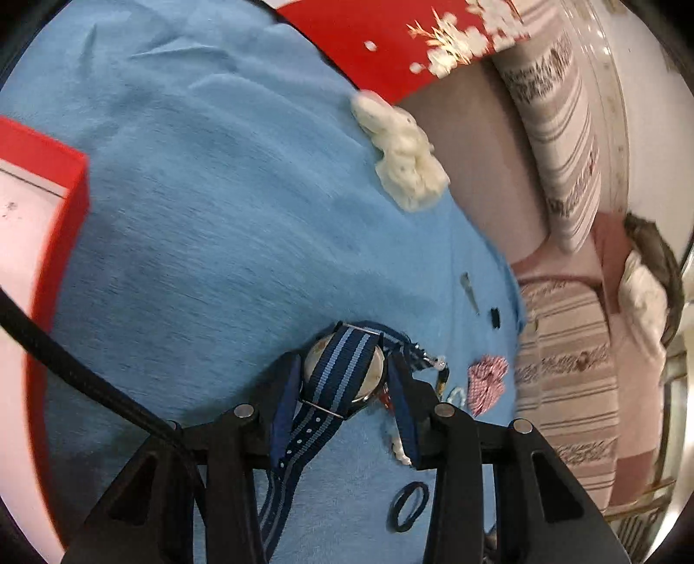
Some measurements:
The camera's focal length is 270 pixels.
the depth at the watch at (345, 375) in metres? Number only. 0.104
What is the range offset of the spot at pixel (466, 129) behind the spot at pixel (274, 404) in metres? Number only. 0.253
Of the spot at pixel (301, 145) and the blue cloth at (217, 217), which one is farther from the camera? spot at pixel (301, 145)
